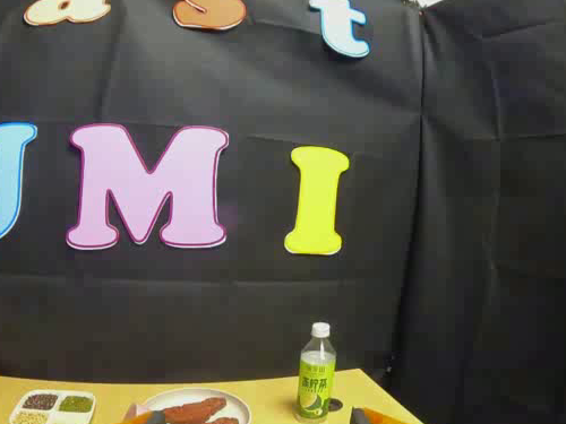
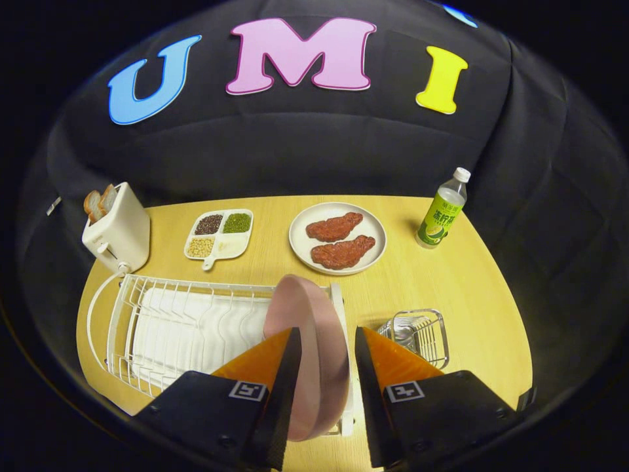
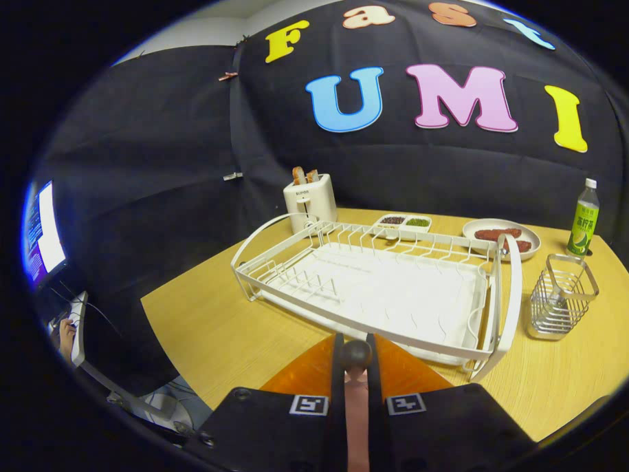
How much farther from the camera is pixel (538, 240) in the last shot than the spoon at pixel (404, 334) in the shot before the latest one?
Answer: 0.058 metres
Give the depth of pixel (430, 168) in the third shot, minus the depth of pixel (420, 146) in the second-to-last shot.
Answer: 0.084 metres
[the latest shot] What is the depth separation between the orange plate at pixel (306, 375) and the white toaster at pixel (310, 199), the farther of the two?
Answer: 0.500 metres
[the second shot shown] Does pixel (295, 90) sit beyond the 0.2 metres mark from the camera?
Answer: yes
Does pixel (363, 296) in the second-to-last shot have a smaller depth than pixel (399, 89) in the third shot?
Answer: yes
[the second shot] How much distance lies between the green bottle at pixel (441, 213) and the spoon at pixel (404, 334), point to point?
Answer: 0.256 metres
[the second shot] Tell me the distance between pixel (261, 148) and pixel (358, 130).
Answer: 0.258 metres
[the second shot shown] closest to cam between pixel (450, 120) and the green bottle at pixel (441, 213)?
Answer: the green bottle at pixel (441, 213)
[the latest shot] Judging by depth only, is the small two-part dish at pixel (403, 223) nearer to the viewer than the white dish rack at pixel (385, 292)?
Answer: no
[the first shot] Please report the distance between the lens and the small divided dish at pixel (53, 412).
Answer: 0.463 metres
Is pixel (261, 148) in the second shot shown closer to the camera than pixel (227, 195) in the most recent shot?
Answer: yes
